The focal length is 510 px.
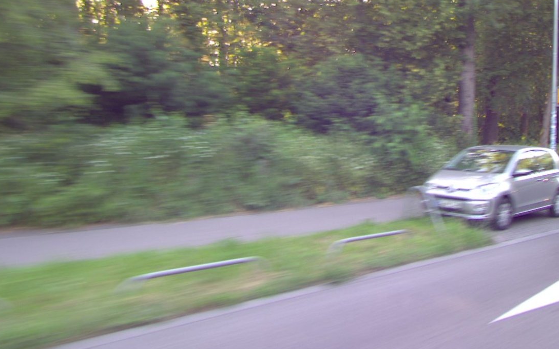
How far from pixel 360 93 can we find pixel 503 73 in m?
9.17

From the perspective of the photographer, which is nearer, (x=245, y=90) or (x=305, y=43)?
(x=245, y=90)

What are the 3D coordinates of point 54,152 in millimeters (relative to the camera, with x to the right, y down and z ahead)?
(-3810, -380, 9173)

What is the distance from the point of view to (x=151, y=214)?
9.04 m

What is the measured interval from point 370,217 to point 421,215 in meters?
1.15

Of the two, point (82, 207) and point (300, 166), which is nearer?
point (82, 207)

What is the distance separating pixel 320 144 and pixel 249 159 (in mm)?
1690

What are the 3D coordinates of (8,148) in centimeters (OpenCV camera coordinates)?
(-427, -41, 858)

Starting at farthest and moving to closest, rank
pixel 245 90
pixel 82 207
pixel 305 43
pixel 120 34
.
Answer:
1. pixel 305 43
2. pixel 245 90
3. pixel 120 34
4. pixel 82 207

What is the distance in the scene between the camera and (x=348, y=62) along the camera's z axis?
14.7 metres

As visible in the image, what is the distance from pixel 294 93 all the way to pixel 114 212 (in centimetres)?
882

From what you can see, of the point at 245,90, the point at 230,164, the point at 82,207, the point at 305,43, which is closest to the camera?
the point at 82,207

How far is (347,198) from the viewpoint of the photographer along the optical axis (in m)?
11.7

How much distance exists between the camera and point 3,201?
26.9 ft

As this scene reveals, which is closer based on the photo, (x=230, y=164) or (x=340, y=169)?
(x=230, y=164)

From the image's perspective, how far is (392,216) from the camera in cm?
990

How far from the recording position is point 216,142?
1076 cm

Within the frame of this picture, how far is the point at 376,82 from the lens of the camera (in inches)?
567

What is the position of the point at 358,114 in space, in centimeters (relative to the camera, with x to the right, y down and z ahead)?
(222, -161, 1401)

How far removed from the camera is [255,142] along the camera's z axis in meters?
11.8

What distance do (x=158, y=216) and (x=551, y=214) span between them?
7.86 metres

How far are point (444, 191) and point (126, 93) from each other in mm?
6927

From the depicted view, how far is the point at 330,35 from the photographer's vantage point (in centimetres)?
1835
